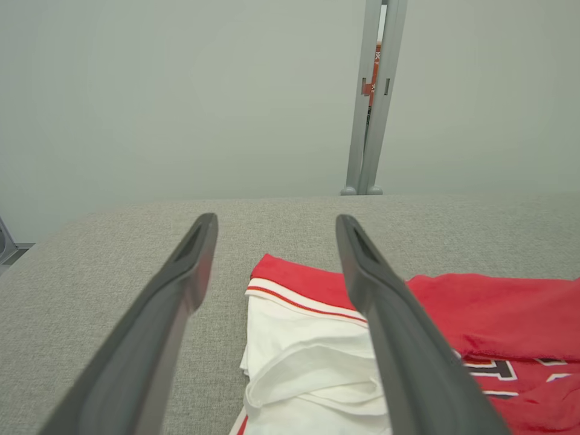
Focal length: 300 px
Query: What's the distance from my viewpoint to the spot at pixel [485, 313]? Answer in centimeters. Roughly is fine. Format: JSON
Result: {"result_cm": 24}
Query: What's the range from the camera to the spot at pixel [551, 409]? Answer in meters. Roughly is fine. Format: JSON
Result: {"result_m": 0.18}
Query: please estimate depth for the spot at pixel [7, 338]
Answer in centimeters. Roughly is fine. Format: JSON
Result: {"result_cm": 23}
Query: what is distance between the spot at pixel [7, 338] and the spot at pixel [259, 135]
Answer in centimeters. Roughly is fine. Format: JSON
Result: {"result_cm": 57}
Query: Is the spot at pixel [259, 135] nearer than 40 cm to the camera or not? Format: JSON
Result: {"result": false}
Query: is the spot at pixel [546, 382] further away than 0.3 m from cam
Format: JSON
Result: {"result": false}
